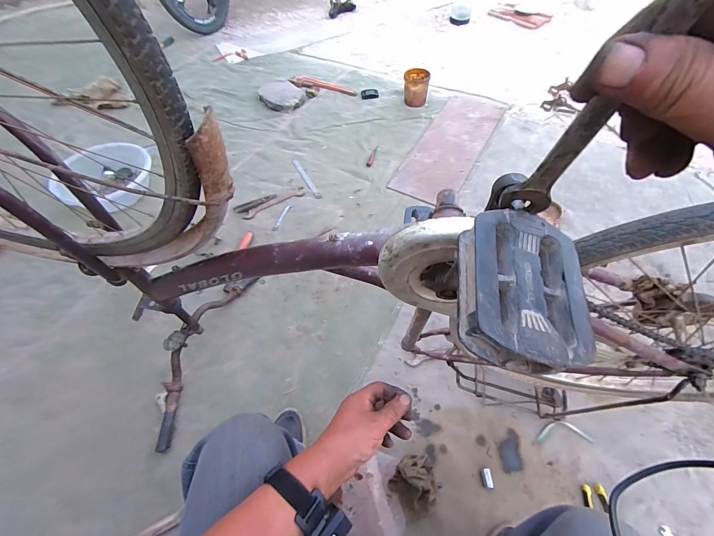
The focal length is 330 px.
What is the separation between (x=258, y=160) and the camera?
1.35 meters

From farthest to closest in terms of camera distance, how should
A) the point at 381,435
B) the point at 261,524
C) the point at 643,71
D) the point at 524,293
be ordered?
1. the point at 381,435
2. the point at 261,524
3. the point at 524,293
4. the point at 643,71

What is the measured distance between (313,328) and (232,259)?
21.23 inches

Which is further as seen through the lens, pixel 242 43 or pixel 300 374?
pixel 242 43

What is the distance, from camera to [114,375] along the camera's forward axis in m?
0.94

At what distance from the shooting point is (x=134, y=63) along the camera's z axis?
0.861ft

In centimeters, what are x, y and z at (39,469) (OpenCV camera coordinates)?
(-79.6, 50.4, 83.0)

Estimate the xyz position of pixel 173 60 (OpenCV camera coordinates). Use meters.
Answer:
(-0.916, -1.036, 1.656)

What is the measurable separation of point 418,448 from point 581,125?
833 mm

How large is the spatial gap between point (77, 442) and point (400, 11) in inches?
100.30

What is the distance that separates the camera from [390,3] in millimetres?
2101

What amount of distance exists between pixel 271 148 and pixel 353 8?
1.29 metres

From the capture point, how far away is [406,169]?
1326 millimetres

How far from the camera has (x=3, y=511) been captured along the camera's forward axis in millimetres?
784

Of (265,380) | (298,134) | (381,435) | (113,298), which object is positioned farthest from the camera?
(298,134)

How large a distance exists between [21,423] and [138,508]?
0.45 m

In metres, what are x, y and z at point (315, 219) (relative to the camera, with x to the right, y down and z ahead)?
(-0.152, -0.180, 1.227)

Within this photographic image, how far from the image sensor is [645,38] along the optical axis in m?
0.12

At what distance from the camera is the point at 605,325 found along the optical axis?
1.471ft

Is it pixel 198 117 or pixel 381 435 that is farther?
pixel 198 117

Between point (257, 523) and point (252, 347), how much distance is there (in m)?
0.71

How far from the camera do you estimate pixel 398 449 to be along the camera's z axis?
791mm

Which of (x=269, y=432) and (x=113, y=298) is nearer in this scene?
(x=269, y=432)
